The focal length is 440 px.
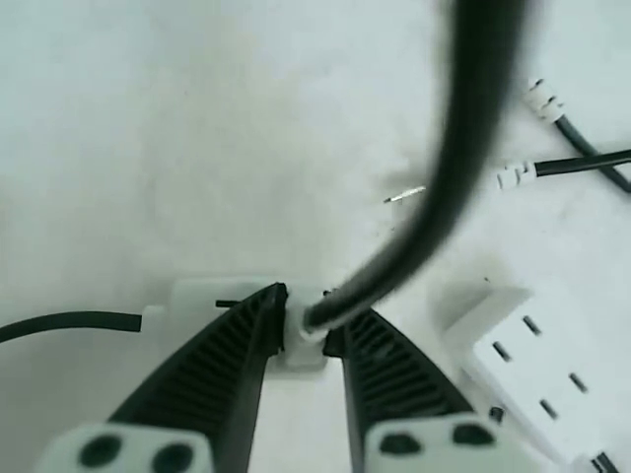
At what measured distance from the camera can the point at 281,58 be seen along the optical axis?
0.469ft

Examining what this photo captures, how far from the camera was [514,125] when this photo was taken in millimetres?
156

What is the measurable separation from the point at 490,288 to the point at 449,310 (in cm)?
1.6

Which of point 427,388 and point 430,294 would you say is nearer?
point 427,388

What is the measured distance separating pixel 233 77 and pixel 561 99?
11.3cm

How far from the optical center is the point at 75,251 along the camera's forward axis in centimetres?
13.7

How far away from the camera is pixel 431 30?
149mm

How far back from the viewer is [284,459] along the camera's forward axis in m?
0.142

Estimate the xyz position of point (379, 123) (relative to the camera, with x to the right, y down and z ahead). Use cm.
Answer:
(1.8, -3.7, 14.6)

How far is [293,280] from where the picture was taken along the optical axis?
0.469 ft

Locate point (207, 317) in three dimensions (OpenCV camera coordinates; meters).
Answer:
(-0.037, 0.026, 0.141)

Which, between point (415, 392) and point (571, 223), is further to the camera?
point (571, 223)

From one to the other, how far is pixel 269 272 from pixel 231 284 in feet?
0.042

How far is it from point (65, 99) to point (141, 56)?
2.7cm

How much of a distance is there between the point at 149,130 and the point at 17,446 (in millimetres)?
105

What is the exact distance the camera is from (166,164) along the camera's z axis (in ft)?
0.459

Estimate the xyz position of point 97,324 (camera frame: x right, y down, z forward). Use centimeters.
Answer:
(-7.0, 2.7, 13.8)

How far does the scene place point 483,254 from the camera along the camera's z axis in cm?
15.1

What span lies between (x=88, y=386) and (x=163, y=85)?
0.316 ft

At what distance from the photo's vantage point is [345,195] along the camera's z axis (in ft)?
0.476
